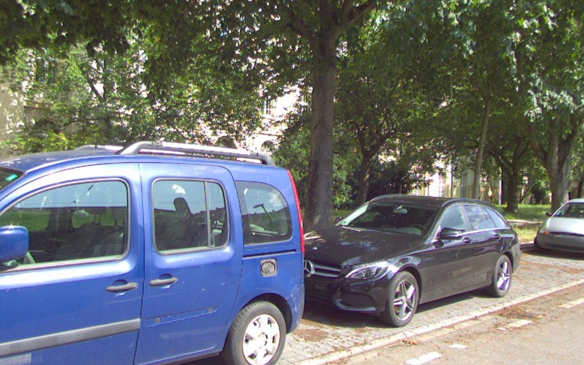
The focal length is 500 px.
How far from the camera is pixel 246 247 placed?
4.00 metres

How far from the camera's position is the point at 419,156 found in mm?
30864

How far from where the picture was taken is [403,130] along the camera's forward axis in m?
22.3

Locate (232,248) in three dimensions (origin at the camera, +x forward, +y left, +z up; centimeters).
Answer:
(387, 47, -50)

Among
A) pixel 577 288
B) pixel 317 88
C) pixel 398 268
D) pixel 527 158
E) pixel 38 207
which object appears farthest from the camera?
pixel 527 158

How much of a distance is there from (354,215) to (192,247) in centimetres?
443

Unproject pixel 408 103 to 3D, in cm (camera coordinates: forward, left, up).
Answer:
(2037, -444, 295)

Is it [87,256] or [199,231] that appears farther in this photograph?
[199,231]

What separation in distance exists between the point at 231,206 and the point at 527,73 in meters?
12.6

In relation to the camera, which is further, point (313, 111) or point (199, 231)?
point (313, 111)

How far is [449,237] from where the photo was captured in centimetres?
676

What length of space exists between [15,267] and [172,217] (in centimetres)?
150

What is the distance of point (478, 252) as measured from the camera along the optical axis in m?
7.39

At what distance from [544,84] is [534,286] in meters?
7.75

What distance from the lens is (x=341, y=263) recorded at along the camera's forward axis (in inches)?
235

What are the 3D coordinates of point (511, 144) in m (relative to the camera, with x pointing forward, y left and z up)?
(31.07, -12.46, 2.10)

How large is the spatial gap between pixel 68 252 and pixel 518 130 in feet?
84.8

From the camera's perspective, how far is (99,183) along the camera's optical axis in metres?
3.04

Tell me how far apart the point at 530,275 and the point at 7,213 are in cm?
968

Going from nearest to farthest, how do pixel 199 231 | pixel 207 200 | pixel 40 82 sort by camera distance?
pixel 207 200, pixel 199 231, pixel 40 82

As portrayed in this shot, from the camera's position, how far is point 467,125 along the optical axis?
961 inches

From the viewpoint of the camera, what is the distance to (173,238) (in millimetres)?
4611

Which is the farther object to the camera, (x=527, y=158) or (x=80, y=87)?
(x=527, y=158)
